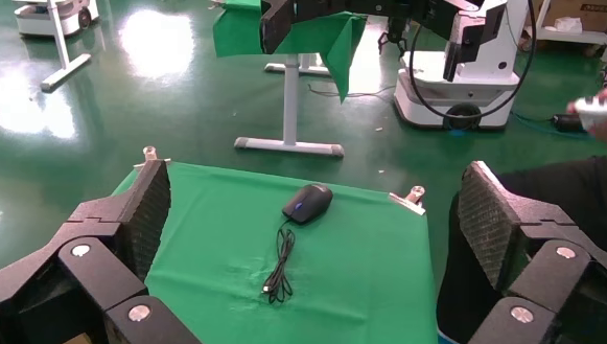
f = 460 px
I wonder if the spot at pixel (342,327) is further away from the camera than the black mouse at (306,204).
Nope
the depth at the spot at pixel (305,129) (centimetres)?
About 261 centimetres
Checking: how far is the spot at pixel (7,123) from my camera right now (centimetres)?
About 257 centimetres
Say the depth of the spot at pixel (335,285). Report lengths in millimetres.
About 720 millimetres
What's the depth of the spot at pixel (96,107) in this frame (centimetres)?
About 280 centimetres
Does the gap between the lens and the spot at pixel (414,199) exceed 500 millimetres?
Yep
